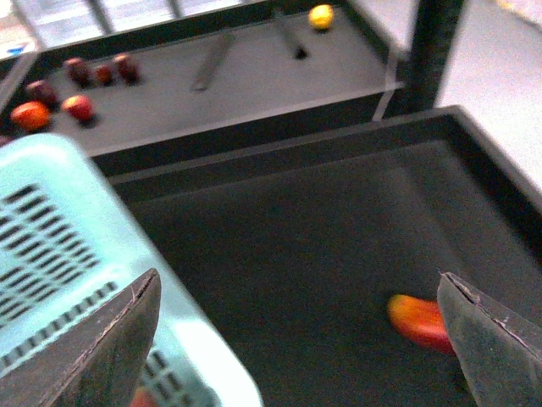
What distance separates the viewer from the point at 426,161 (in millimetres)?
733

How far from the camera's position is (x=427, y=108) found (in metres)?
0.761

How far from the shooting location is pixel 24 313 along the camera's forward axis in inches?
13.83

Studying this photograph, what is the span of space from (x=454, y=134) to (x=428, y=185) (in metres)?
0.148

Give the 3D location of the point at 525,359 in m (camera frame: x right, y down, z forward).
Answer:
(0.052, 0.031, 0.069)

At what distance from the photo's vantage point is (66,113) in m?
1.062

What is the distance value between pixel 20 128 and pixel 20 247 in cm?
96.9

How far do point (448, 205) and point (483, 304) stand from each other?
2.087ft

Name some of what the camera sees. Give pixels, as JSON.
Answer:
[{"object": "blurry red fruit", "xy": [416, 320]}, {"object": "dark tray", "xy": [297, 213]}]

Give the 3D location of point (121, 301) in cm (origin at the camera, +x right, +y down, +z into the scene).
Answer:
(-3.6, 2.3, 8.1)

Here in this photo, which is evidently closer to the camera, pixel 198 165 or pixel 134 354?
pixel 134 354

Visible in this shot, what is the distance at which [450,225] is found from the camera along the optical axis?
2.031 ft

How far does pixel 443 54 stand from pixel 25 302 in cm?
79.9

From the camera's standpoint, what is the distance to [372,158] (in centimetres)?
76.5

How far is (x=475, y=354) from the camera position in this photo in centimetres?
8.3

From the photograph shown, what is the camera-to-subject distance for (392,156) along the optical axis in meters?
0.760

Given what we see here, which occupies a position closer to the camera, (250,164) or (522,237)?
(522,237)

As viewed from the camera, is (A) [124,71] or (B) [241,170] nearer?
(B) [241,170]
